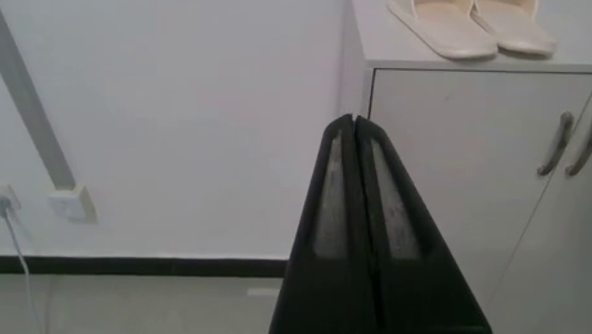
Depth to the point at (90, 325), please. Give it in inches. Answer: 32.0
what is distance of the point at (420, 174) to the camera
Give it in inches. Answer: 16.4
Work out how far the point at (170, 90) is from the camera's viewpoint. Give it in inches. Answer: 24.3
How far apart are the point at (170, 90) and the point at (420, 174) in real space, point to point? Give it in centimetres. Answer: 38.7
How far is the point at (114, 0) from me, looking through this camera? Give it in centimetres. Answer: 53.7
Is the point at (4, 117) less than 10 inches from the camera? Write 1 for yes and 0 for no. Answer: 0
